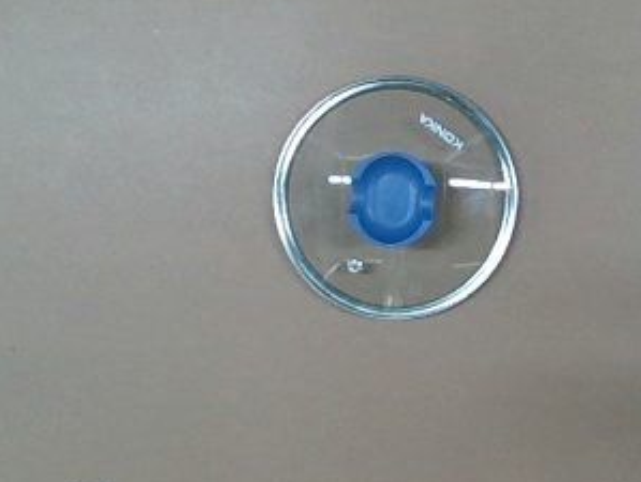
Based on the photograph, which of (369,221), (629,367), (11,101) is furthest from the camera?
(11,101)

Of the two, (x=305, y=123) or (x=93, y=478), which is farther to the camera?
(x=93, y=478)

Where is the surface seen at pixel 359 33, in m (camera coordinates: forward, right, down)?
(0.590, 0.028, -0.148)

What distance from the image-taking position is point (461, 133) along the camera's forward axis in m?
0.583

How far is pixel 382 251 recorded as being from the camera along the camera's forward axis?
59.7cm

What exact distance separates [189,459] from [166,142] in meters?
0.234

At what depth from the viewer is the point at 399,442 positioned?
23.83 inches

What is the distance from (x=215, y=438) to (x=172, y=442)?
32mm

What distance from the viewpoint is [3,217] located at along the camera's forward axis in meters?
0.636

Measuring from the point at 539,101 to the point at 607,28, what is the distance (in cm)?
7.0

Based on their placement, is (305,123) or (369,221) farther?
(305,123)

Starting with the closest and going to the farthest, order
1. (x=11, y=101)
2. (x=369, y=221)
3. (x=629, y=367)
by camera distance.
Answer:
1. (x=369, y=221)
2. (x=629, y=367)
3. (x=11, y=101)

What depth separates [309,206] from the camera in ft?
1.978

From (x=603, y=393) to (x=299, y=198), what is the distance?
0.260 m

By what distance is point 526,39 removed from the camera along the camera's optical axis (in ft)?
1.880

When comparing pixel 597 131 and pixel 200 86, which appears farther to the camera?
pixel 200 86

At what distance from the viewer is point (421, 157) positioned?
588mm

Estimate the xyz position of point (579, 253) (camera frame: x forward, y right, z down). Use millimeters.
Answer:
(577, 185, 9)

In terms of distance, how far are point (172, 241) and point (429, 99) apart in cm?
21.2

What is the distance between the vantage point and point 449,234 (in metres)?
0.590

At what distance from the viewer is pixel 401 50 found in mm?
586

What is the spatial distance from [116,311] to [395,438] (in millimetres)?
224

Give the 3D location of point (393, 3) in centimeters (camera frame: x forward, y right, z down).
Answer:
(58.5, 5.2, -16.9)
